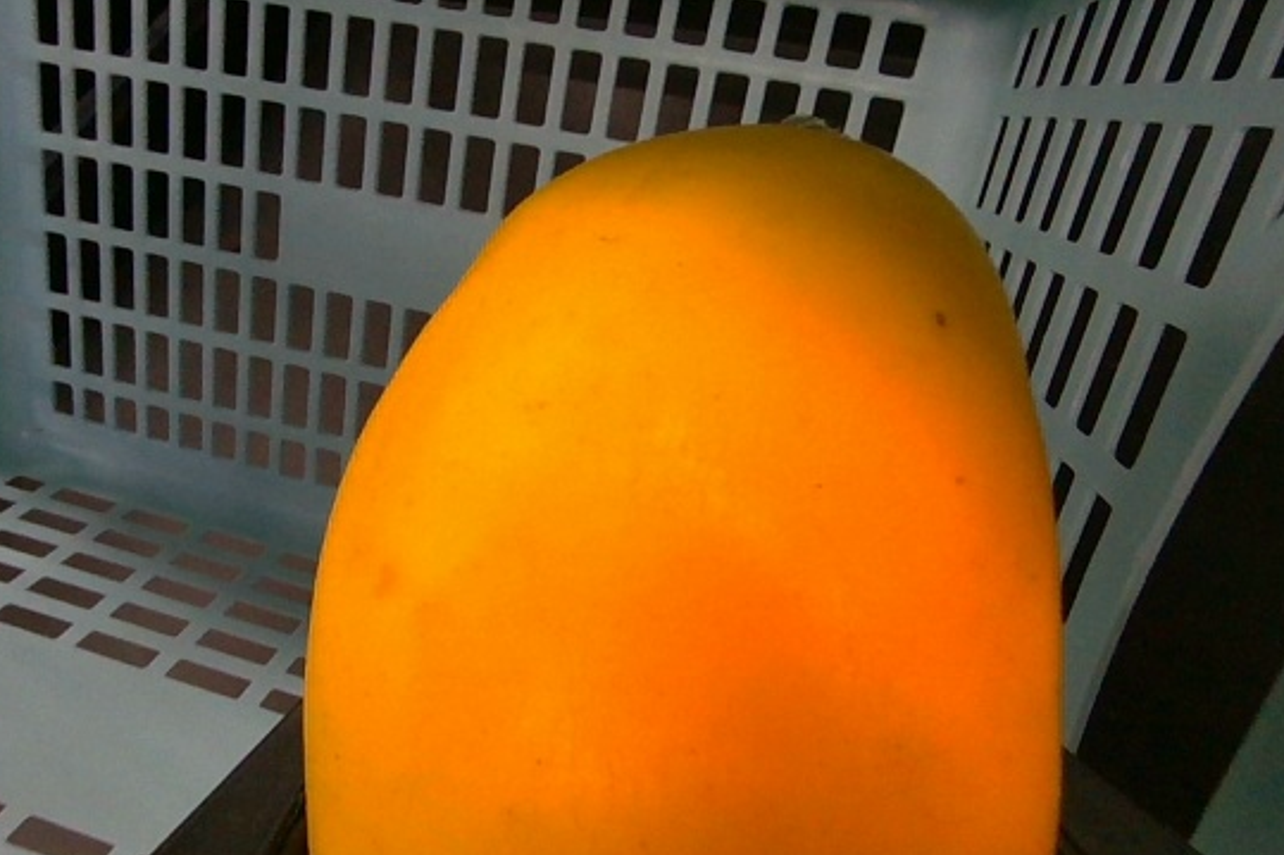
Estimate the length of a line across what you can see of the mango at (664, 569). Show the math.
Physical span ≈ 5.4 cm
Edge pixels: (320, 569), (1058, 569)
Apparent span = 1058 - 320 = 738 px
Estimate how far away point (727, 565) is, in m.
0.06
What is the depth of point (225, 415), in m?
0.34
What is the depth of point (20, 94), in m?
0.32
